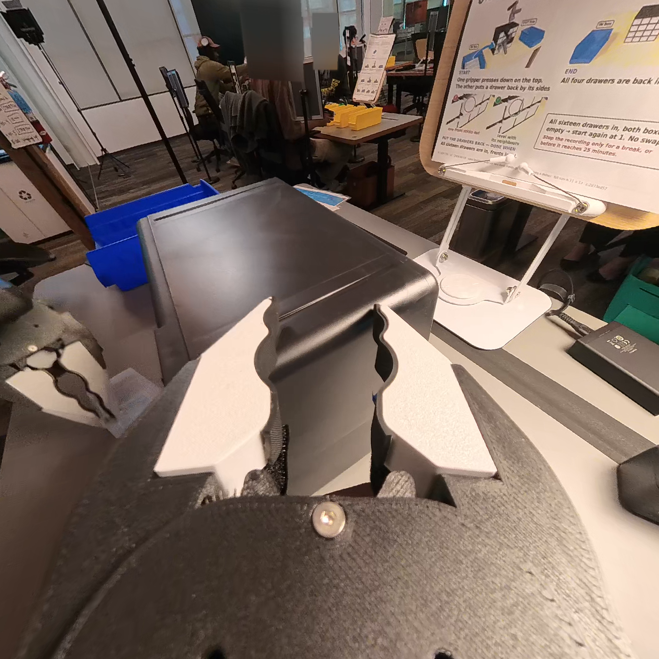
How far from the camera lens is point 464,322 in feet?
1.36

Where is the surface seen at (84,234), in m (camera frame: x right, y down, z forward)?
(-2.145, -0.834, 2.421)

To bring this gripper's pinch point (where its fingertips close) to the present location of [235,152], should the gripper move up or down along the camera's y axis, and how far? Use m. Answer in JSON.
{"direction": "up", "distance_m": 1.475}

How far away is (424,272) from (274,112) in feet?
7.55

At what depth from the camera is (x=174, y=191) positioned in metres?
0.70

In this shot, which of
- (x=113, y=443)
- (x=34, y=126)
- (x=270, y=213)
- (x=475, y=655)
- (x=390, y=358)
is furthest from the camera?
(x=34, y=126)

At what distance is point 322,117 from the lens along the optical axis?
1.87 m

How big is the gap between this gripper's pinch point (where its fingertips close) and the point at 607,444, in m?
0.34

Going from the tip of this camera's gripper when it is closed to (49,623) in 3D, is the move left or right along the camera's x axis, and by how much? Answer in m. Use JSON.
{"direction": "left", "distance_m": 0.041}

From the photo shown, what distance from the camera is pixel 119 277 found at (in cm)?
55.9

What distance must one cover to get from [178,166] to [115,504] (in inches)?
151.94

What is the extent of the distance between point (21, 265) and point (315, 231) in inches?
27.94

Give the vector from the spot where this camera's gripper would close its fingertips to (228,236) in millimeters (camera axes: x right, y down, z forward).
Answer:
(-83, -64, 80)

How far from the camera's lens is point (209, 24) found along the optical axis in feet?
14.32

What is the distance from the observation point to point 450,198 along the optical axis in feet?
8.58

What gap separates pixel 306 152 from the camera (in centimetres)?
217.4

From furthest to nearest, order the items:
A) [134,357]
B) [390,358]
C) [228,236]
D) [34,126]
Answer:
1. [34,126]
2. [134,357]
3. [228,236]
4. [390,358]

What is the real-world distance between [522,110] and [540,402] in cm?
34.4

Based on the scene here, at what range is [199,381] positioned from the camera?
0.276ft

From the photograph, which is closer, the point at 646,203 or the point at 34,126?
the point at 646,203

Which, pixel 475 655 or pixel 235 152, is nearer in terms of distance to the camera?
pixel 475 655

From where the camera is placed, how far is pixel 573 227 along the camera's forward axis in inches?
81.34

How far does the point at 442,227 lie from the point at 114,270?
2.31 m

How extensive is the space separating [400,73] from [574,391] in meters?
5.07

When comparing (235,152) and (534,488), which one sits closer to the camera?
(534,488)

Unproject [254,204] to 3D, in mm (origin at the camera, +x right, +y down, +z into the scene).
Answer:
(-74, -123, 273)

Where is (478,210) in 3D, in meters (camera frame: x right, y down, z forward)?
(0.951, -0.760, 1.767)
